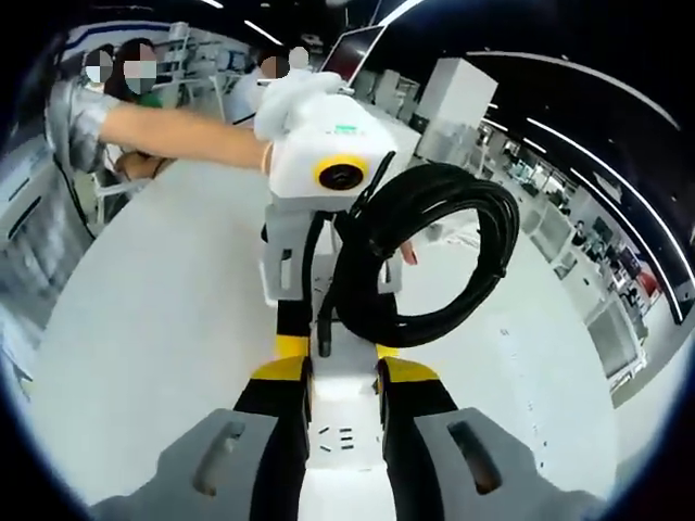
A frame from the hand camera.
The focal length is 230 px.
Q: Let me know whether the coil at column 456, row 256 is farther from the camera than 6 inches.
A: Yes
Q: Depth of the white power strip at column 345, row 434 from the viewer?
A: 4.9 inches
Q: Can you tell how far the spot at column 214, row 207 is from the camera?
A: 11.4 inches
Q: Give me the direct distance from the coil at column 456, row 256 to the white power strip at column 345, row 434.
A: 14.2 inches
